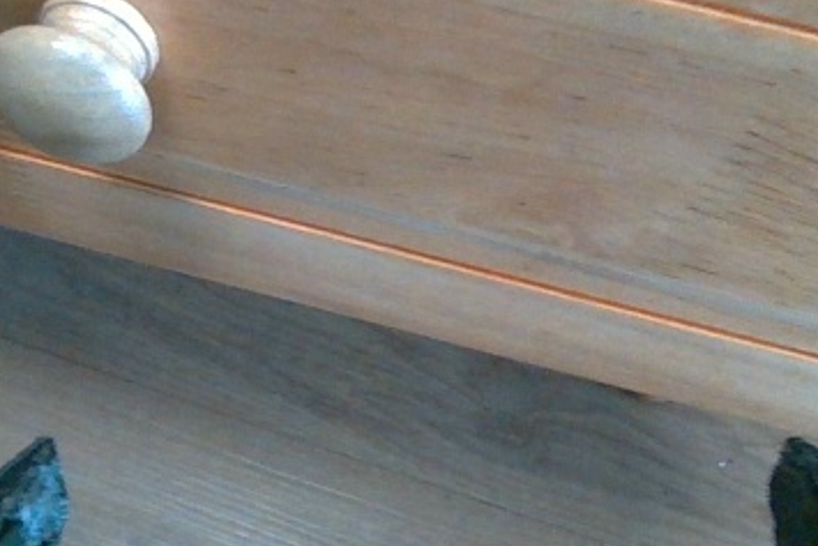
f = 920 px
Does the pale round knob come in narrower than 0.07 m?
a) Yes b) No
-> a
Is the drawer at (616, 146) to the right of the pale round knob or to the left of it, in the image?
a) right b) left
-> a
